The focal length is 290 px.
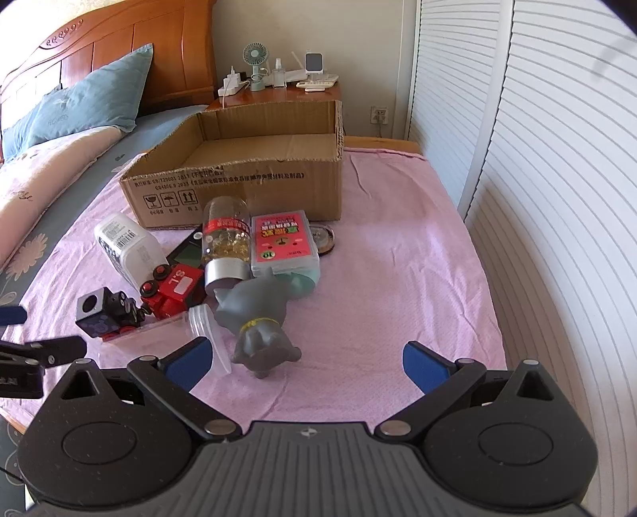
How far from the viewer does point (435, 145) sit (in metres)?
0.904

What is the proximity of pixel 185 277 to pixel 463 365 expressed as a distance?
22.2cm

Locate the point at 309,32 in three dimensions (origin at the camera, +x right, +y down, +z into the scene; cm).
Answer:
(0.6, -101.8, 95.4)

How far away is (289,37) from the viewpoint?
96.8 centimetres

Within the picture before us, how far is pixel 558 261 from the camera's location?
318mm

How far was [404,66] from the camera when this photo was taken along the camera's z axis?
3.340 feet

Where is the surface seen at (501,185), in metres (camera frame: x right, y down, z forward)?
(0.377, -0.169, 0.470)

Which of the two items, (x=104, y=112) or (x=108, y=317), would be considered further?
(x=104, y=112)

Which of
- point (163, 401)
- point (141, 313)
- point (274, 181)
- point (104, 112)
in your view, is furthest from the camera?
point (104, 112)

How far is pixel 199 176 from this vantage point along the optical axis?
0.275 metres

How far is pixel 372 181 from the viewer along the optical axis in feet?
1.243

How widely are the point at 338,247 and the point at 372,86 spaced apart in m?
1.194

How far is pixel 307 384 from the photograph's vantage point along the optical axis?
0.201 meters

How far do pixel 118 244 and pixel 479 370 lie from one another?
0.889 ft

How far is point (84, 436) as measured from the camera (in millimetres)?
42

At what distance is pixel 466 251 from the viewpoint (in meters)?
0.279

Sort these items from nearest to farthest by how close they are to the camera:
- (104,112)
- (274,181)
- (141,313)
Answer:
1. (141,313)
2. (274,181)
3. (104,112)

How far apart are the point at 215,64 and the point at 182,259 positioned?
1125 millimetres

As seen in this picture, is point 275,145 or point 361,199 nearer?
point 361,199

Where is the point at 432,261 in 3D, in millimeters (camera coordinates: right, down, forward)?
(123, -11, 274)

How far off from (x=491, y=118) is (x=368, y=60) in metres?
0.848

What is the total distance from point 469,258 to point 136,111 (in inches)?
45.89

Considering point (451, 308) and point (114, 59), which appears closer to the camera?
point (451, 308)
